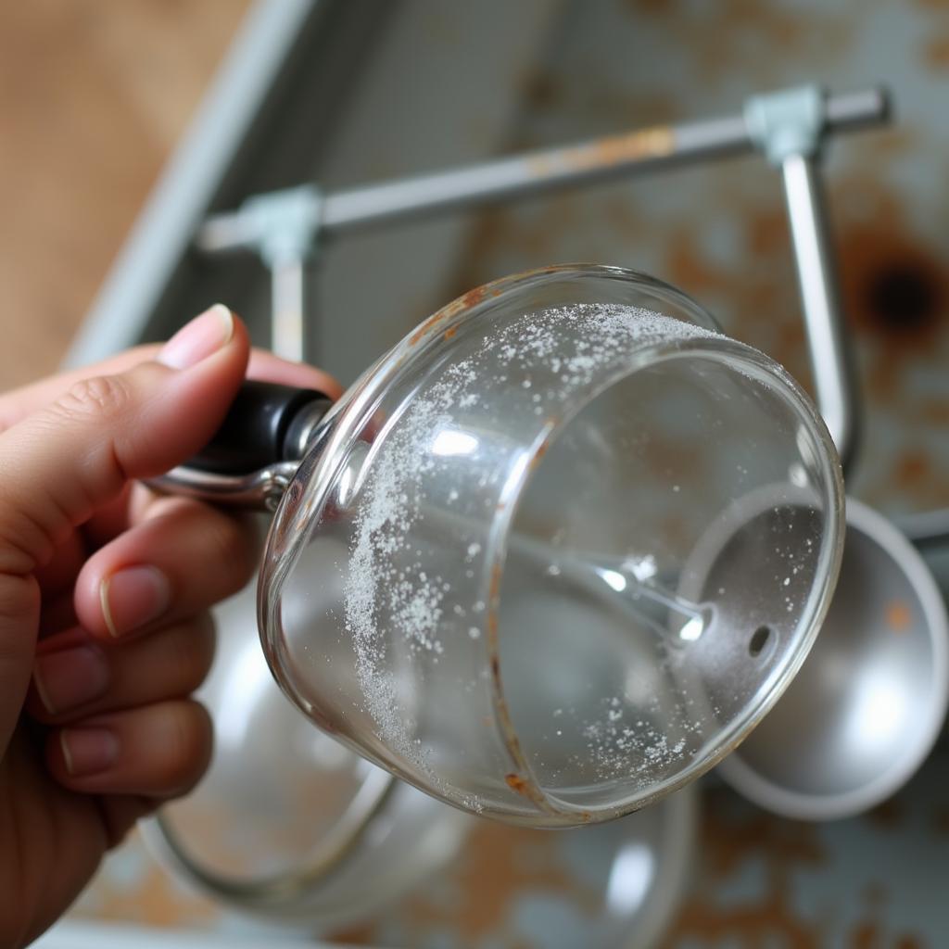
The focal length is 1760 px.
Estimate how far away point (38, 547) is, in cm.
32.5
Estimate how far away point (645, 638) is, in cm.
30.5
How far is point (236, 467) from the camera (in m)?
0.32
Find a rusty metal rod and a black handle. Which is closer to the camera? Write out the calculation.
Rusty metal rod: pixel (538, 173), depth ≈ 45.9 cm
Black handle: pixel (259, 429), depth ≈ 31.5 cm
Comparison: 31.5 < 45.9
Answer: black handle
